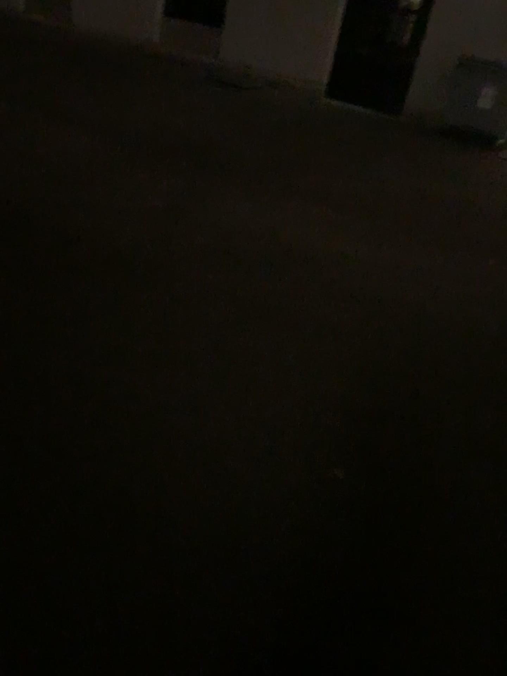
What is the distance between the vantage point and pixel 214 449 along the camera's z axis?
2.14 metres

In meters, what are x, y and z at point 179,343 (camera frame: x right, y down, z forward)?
(-0.36, 0.06, 2.80)

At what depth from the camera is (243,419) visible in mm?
2326

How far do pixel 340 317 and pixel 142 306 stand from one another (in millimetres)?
1140

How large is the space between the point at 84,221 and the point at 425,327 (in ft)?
7.99

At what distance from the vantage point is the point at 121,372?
2506mm

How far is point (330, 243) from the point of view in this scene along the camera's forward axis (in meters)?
4.41

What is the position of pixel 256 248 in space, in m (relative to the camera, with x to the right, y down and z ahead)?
(0.03, -0.60, 4.09)

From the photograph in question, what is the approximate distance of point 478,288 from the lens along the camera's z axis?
13.3 ft

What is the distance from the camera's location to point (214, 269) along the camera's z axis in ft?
12.0

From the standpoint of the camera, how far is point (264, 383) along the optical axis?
2590 millimetres

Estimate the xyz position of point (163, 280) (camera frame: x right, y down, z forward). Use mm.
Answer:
(-537, -307, 3414)

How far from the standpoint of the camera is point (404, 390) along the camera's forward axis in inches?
106

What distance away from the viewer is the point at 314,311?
3320 millimetres
